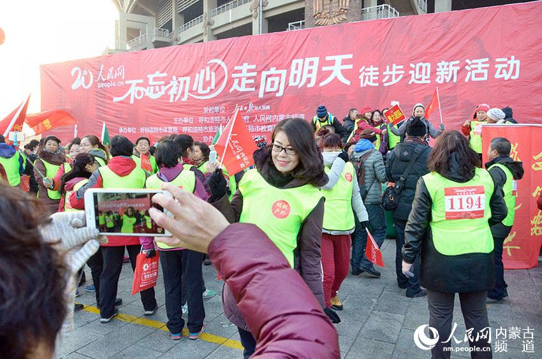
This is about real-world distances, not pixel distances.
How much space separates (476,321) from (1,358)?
9.19 ft

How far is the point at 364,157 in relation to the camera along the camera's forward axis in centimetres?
489

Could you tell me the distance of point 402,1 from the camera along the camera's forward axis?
1883 centimetres

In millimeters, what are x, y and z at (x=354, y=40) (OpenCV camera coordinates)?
(1743, -2912, 7828)

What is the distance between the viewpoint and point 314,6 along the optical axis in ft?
53.5

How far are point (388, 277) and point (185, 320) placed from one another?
257 cm

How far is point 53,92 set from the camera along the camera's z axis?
1234 cm

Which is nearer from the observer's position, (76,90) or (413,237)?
(413,237)

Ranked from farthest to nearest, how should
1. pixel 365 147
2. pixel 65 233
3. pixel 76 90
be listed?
1. pixel 76 90
2. pixel 365 147
3. pixel 65 233

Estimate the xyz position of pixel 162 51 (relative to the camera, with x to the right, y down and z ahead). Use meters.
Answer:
(-2.98, -3.52, 10.30)

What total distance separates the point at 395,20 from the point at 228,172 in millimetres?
5886

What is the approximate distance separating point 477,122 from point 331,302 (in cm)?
423

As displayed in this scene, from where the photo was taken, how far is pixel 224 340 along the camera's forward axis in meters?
3.30

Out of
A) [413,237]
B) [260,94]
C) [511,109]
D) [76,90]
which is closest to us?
[413,237]

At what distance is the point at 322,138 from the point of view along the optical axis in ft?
13.1

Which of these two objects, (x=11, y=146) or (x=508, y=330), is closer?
(x=508, y=330)

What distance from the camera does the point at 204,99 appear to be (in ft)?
31.7

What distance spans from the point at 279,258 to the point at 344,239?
10.1ft

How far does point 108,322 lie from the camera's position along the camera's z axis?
12.1ft

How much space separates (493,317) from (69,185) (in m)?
4.36

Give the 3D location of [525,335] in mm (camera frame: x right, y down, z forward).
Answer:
(2210, 1359, 3250)

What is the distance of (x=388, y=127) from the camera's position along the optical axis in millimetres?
6883

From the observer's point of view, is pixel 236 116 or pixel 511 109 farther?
pixel 511 109
